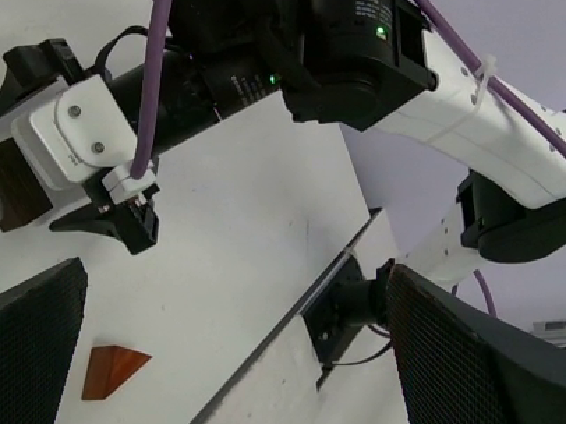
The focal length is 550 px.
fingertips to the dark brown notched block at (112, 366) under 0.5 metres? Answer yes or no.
Yes
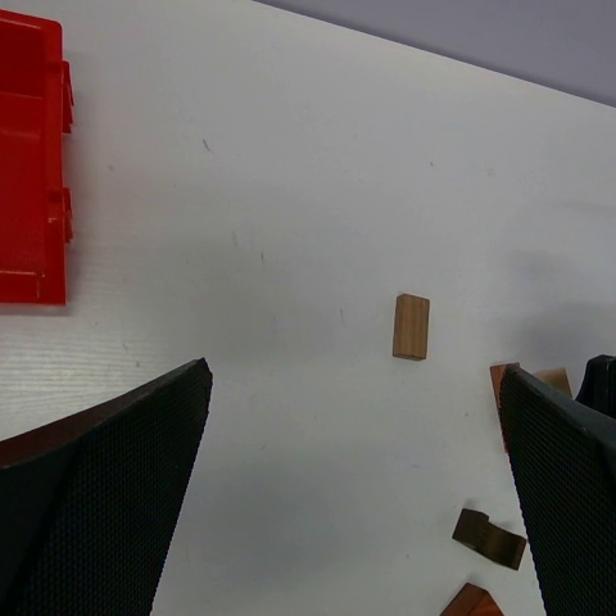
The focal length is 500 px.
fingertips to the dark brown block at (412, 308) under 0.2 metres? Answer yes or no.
No
